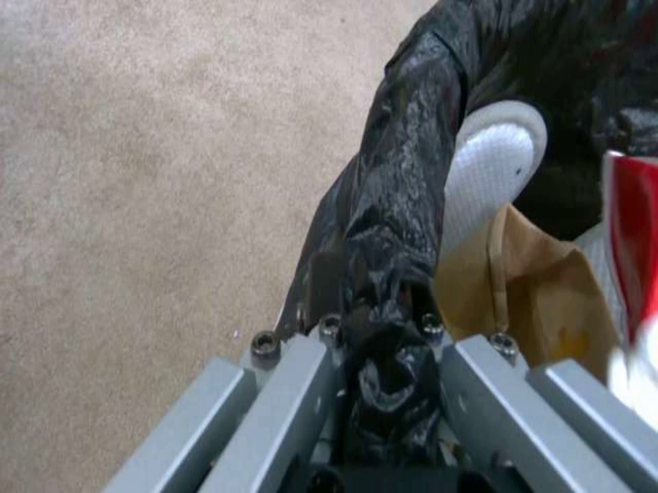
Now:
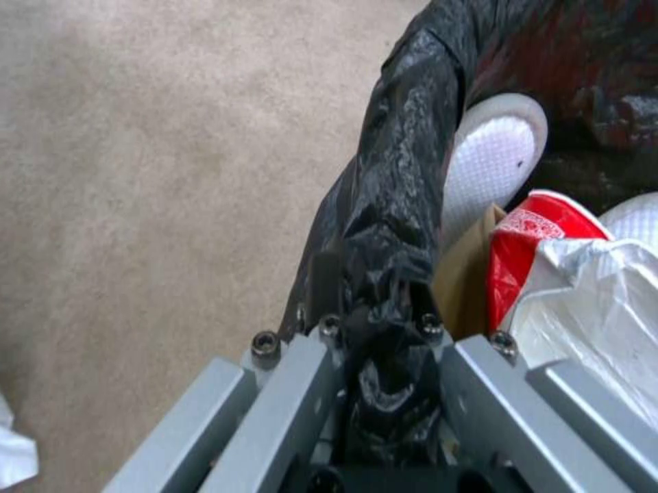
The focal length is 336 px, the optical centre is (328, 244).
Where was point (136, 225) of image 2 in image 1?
[53, 247]
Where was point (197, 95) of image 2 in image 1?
[127, 86]
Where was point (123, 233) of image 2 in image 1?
[37, 259]
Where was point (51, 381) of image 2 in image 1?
out of view
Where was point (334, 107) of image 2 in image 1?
[287, 92]
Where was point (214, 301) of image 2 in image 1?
[152, 327]
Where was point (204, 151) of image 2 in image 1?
[137, 152]
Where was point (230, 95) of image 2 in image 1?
[167, 85]
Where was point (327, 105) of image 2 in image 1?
[279, 91]
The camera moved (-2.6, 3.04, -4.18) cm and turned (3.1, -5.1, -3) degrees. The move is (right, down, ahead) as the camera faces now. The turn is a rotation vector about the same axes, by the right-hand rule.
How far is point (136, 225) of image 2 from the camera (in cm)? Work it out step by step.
Match in image 1: (53, 247)
Lens distortion: small
With the camera's turn undone = (53, 247) rotated by (-3.1, 5.1, 3) degrees = (99, 252)
Disparity in x = 99 − 136 = -37 px
Pixels from centre = 99 − 328 = -229 px
Depth = (focal length × move right − pixels from centre × move ahead) / disparity = (336 × (-2.6) − (-229) × (-4.18)) / (-37) = (-873.6 − 957.22) / (-37) = -1830.82 / (-37) = 49.5 cm
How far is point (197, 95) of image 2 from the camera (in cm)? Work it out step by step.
Match in image 1: (127, 86)
Lens distortion: small, but non-square pixels can throw off triangulation
Depth ≈ 64.4 cm
